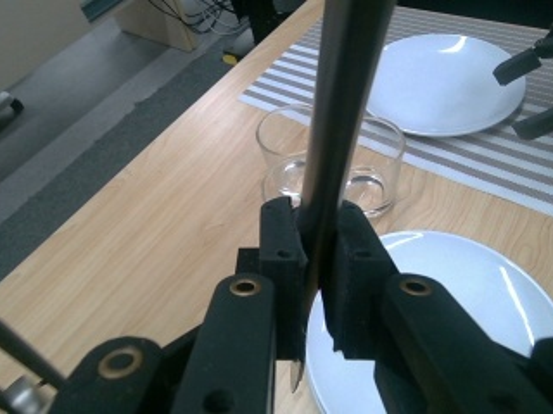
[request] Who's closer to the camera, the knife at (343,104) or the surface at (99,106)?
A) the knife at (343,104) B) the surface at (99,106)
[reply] A)
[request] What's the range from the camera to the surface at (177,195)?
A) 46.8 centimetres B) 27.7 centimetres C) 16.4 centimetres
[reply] A)
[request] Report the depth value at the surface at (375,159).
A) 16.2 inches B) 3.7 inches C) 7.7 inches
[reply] A)
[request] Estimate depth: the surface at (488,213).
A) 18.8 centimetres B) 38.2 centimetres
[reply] B)
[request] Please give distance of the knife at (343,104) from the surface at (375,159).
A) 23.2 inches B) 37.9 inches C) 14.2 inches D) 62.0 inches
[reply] C)
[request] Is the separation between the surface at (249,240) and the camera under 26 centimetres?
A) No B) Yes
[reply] A)
